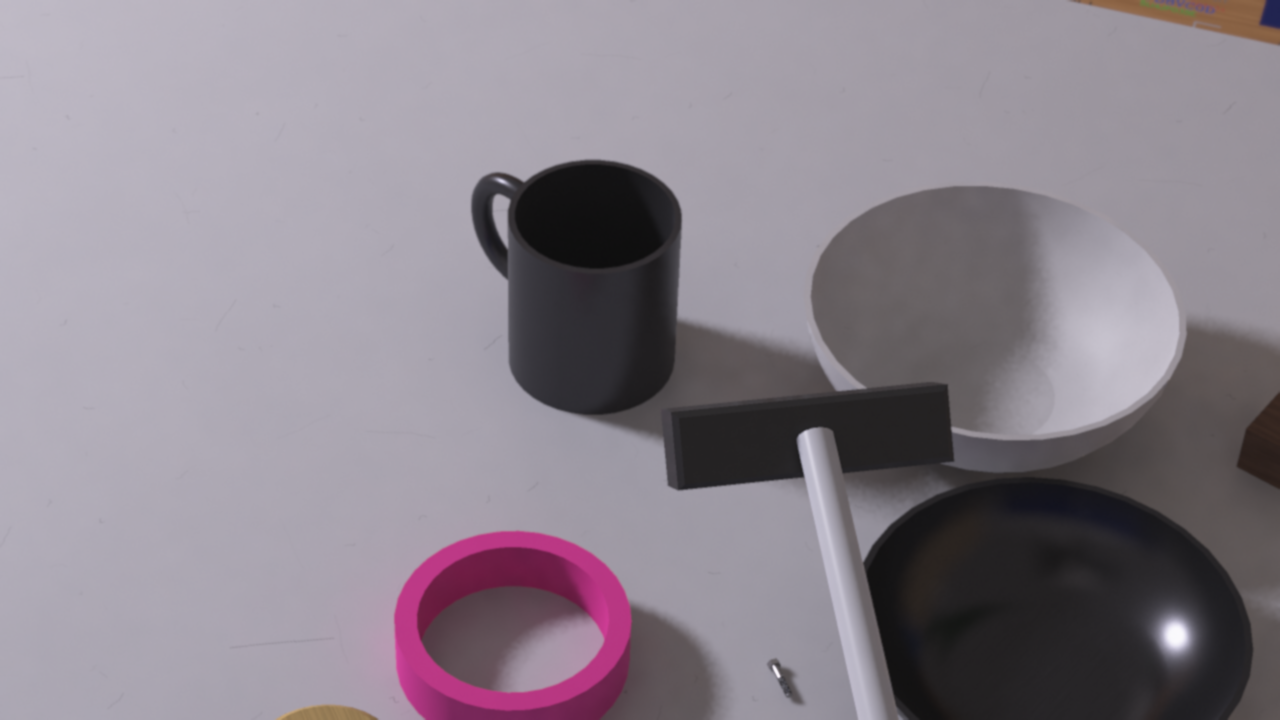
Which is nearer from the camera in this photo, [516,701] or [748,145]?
[516,701]

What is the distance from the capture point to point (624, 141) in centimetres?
135.9

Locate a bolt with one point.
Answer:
(775,668)

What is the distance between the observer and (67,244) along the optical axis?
1293 millimetres

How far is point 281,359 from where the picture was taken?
48.86 inches

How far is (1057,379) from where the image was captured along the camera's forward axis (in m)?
1.240

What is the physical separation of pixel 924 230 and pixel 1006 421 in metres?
0.100

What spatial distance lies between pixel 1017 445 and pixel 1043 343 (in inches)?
4.87

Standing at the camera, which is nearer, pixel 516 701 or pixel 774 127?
pixel 516 701

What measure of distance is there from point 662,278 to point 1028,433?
0.576ft

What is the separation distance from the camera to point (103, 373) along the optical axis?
4.040 feet

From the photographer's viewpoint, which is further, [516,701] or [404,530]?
[404,530]

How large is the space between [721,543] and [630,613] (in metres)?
0.076

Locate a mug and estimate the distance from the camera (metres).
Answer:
(584, 312), 1.179 metres

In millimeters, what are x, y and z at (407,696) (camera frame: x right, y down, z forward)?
(-92, 133, 1101)

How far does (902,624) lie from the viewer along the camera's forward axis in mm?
1119

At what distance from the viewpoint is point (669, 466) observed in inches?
35.17

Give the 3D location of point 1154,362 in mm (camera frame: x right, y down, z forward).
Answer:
(223, 1, 1207)

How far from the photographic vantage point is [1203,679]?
1097 mm
